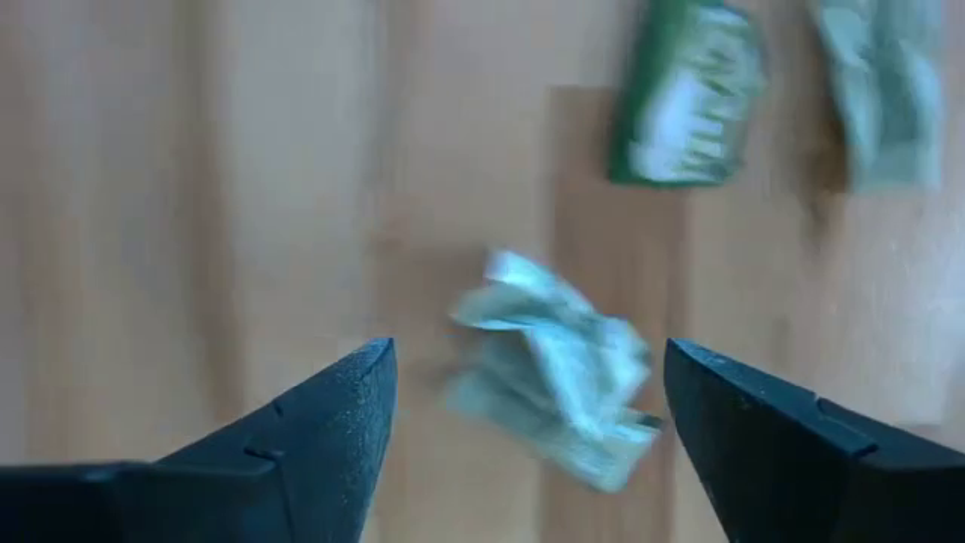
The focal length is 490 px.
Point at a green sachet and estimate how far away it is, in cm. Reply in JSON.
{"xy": [695, 83], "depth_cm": 12.9}
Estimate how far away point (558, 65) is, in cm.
13.1
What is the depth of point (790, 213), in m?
0.142
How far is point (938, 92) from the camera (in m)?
0.131
